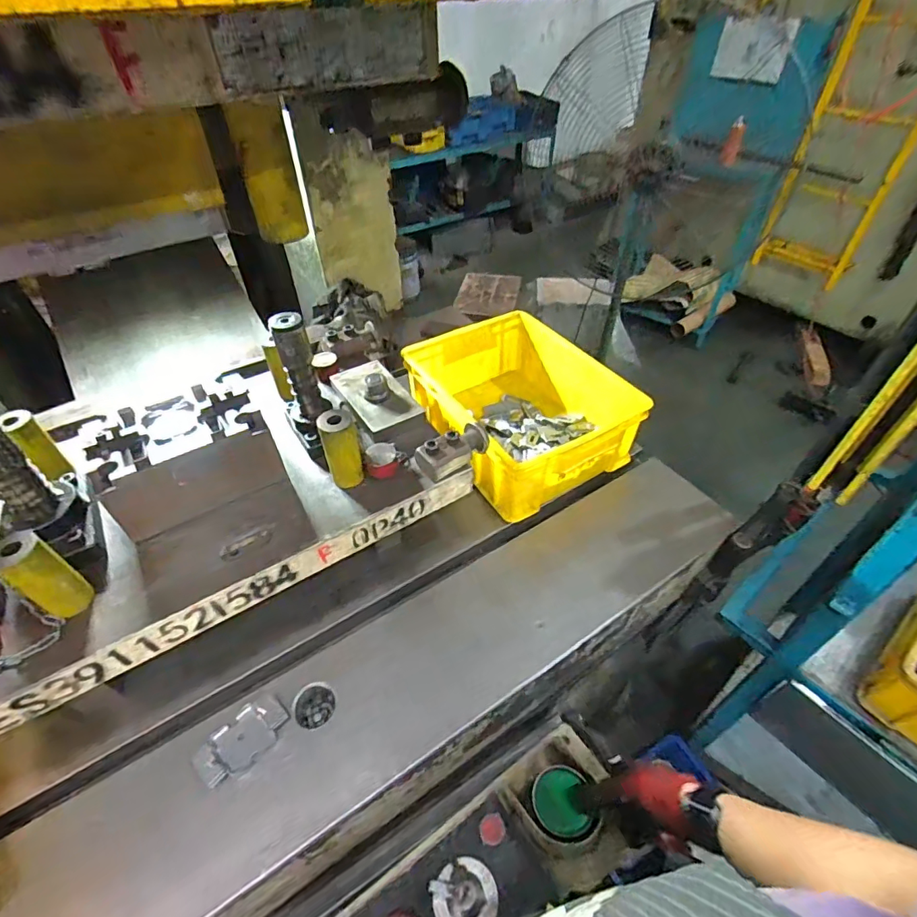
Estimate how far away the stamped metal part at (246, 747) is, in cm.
51.1
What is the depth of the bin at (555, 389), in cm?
81.6
